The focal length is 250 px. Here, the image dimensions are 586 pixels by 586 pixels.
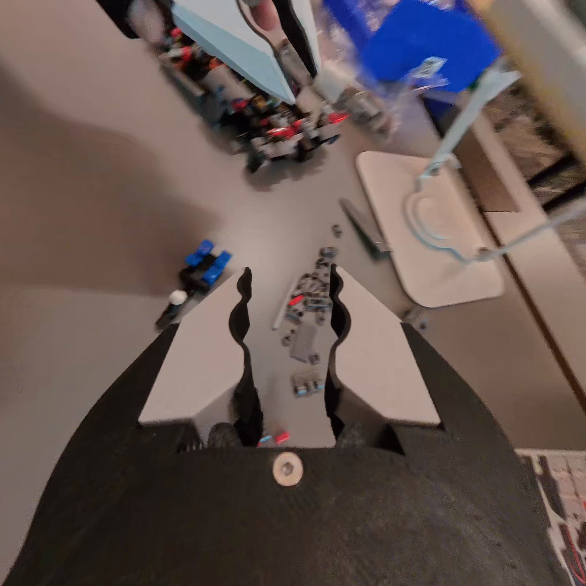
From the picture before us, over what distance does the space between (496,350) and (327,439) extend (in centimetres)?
23.4

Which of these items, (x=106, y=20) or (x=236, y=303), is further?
(x=106, y=20)

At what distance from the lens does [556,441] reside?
10.81 inches

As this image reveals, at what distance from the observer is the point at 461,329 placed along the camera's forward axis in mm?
291

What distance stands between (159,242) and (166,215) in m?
0.029

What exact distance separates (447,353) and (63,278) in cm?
35.0

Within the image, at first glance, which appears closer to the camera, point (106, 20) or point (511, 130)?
point (106, 20)

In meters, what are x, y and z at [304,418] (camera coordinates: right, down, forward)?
(0.009, 0.099, 0.202)

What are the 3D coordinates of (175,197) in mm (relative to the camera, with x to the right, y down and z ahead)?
(-109, -88, 235)

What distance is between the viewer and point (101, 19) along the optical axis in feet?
0.929

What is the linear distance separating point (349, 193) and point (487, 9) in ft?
0.575

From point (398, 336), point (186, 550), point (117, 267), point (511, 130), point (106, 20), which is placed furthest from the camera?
point (511, 130)

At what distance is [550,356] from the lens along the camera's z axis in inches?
12.70

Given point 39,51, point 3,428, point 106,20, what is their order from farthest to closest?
point 106,20 → point 39,51 → point 3,428

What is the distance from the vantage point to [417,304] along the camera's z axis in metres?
0.284

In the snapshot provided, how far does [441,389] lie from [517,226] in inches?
19.21

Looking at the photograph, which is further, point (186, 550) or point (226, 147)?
point (226, 147)

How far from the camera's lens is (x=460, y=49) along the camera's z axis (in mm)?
429

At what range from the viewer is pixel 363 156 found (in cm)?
34.3

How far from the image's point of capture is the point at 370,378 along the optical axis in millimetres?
73

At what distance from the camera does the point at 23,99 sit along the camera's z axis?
0.722 feet

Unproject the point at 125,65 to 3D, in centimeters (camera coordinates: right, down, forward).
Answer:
(-17.9, -24.3, 27.1)

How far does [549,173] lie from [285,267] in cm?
208.3
